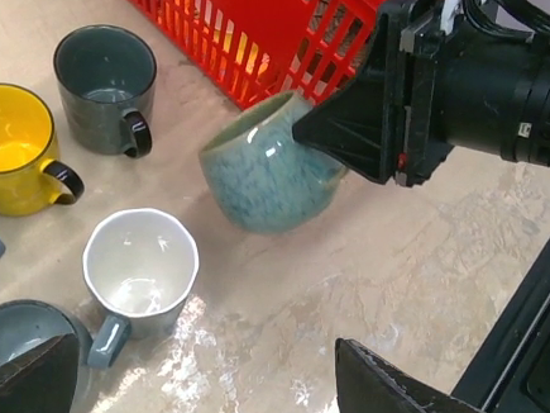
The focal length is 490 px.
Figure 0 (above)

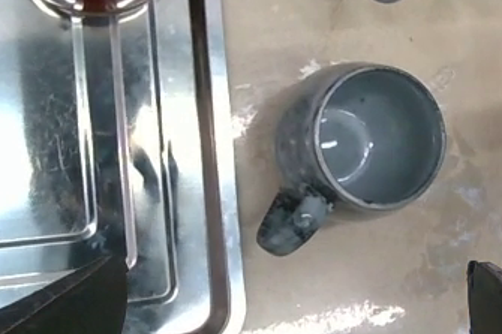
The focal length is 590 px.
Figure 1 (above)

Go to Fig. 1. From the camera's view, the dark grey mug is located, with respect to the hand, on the right.
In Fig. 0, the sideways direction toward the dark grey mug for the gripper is left.
